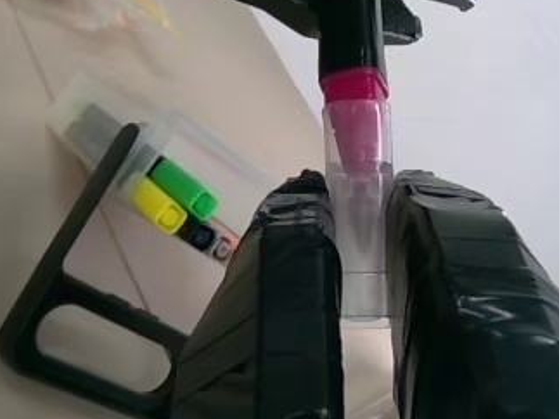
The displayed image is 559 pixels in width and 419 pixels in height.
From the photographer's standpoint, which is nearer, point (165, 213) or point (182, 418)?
point (182, 418)

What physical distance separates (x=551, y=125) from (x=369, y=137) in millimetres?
726

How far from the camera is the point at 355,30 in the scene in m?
0.104

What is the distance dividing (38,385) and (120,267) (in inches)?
3.25

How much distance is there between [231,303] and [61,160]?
275 mm

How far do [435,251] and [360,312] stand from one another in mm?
26

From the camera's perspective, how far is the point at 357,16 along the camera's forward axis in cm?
10.5

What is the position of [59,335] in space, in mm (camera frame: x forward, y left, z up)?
(260, 82, -46)

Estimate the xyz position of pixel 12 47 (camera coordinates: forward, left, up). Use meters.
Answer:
(0.346, 0.138, 0.084)

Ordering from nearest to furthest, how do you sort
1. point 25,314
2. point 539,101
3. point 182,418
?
point 182,418 → point 25,314 → point 539,101

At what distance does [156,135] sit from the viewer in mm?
260

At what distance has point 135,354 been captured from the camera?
0.284 m

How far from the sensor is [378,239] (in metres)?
0.096

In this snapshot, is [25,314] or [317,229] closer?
[317,229]

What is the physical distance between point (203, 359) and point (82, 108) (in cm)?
29.3

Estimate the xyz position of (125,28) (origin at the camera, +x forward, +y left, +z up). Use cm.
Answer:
(45.5, 10.5, 12.3)

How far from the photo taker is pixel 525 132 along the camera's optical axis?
767 mm

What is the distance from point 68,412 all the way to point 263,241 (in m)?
0.195

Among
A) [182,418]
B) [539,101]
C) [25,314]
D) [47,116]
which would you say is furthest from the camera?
[539,101]

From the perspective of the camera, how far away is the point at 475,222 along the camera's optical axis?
0.245ft

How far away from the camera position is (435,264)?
0.068m

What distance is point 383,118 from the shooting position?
104 millimetres

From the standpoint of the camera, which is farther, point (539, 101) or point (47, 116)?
point (539, 101)
